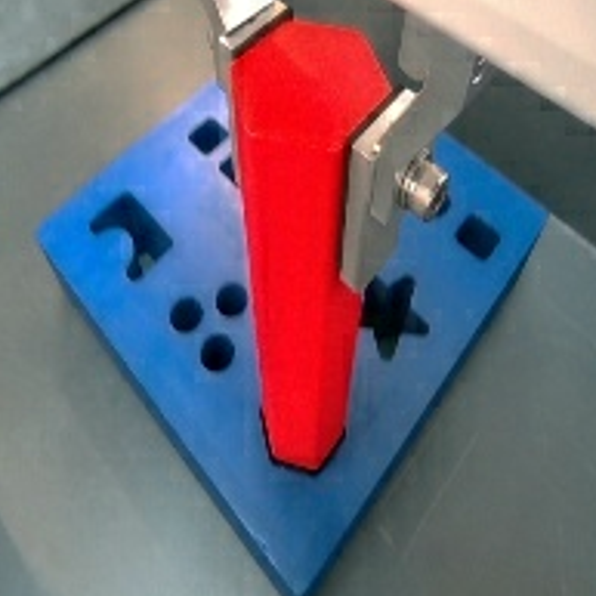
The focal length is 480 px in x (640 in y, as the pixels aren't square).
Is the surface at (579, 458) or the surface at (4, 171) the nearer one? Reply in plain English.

Comparing the surface at (579, 458) with the surface at (4, 171), the nearer to the camera is the surface at (579, 458).

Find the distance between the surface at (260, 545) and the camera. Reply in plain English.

The surface at (260, 545) has a depth from the camera of 21.8 centimetres.

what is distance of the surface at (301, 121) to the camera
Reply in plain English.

From the lens, the surface at (301, 121) is about 11.9 centimetres away.

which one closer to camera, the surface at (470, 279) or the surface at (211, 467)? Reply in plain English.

Between the surface at (470, 279) and the surface at (211, 467), the one that comes first in depth is the surface at (211, 467).

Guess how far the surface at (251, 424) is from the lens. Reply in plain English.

The range from the camera to the surface at (251, 424) is 24.2 centimetres.

